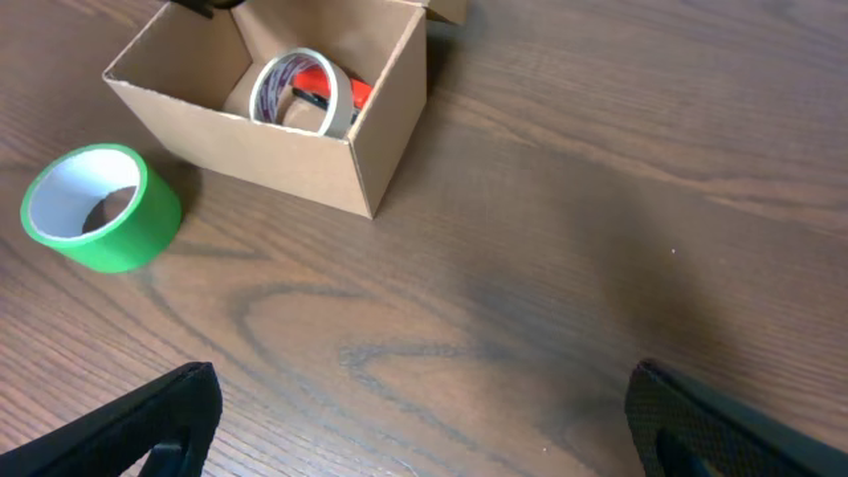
Operator: Width of the green tape roll please. Measure in inches. No need to be exact. Reply in plain English.
Robot: The real-world width of the green tape roll is close to 4in.
Operator: Report the depth value at the green tape roll. Measure in inches. No need to be exact. Reply in plain English.
Robot: The green tape roll is at a depth of 14in.
